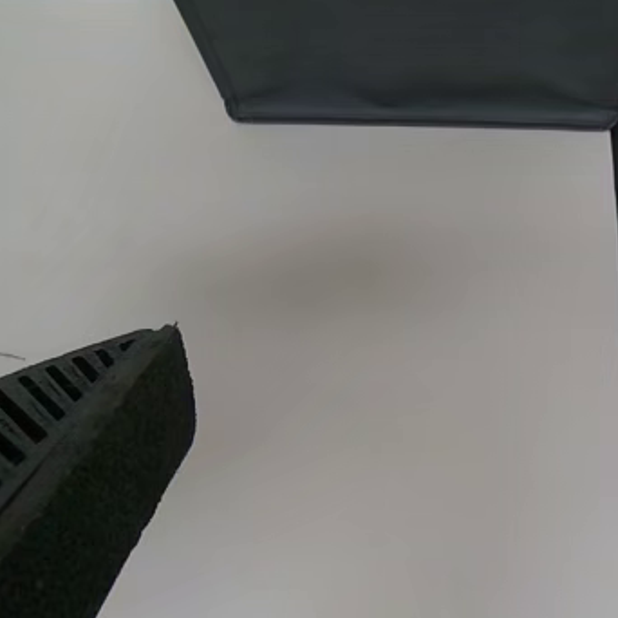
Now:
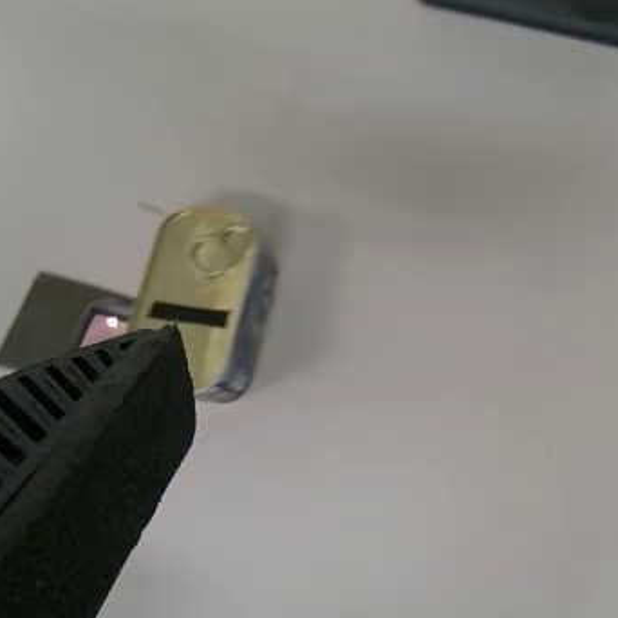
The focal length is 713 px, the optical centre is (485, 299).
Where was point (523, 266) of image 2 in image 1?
[365, 330]
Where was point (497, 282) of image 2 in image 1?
[345, 349]
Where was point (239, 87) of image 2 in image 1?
[75, 227]
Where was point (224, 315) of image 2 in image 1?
hidden
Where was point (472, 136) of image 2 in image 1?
[299, 227]
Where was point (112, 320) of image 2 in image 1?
out of view
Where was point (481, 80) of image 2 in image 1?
[299, 177]
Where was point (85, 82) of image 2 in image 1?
out of view
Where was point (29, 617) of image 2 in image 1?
on the gripper
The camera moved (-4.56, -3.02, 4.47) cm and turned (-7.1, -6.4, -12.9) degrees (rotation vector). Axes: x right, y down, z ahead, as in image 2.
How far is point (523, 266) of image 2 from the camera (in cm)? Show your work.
Same point in image 1: (365, 330)
Lens distortion: small
Without the rotation = (365, 330) rotated by (7.1, 6.4, 12.9) degrees = (451, 224)
Shift in x = 451 - 523 = -72 px
Pixels from centre = 451 - 485 = -34 px
Depth = (focal length * move right - pixels from centre * move ahead) / shift = (713 * (-4.56) - (-34) * 4.47) / (-72) = (-3251.28 - (-151.98)) / (-72) = -3099.3 / (-72) = 43.0 cm
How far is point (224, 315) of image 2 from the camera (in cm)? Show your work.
Same point in image 1: hidden, so can't triangulate
Depth by eye: about 37.2 cm
